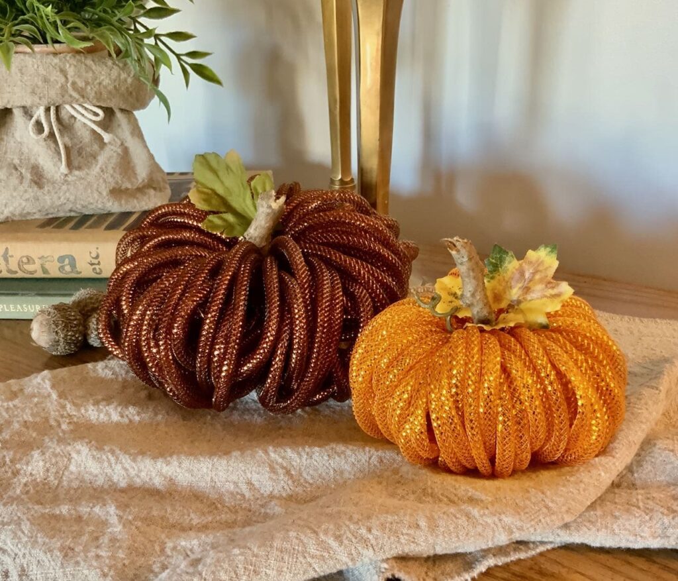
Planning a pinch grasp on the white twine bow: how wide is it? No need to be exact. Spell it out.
Six centimetres.
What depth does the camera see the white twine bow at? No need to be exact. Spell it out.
Seventy-six centimetres.
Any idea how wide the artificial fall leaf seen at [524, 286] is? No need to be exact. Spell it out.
Five centimetres.
